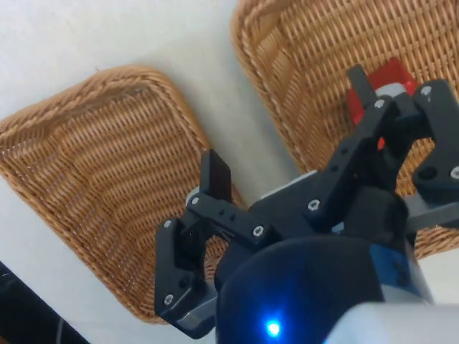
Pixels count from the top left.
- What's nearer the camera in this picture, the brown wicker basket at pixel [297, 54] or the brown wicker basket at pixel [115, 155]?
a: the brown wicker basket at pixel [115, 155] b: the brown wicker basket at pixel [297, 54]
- b
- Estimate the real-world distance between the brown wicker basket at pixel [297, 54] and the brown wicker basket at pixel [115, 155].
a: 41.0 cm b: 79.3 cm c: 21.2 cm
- c
